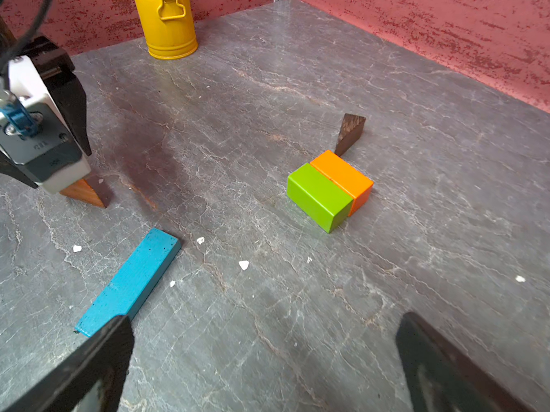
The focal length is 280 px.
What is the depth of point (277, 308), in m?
0.225
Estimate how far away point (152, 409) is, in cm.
18.4
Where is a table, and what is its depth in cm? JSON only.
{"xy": [467, 233], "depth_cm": 26.8}
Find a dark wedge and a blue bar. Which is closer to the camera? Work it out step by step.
Dark wedge: at (351, 132), depth ≈ 32.3 cm
Blue bar: at (132, 280), depth ≈ 22.5 cm
Compare the depths: 22.5 < 32.3
Closer to the camera: blue bar
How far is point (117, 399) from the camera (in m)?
0.087
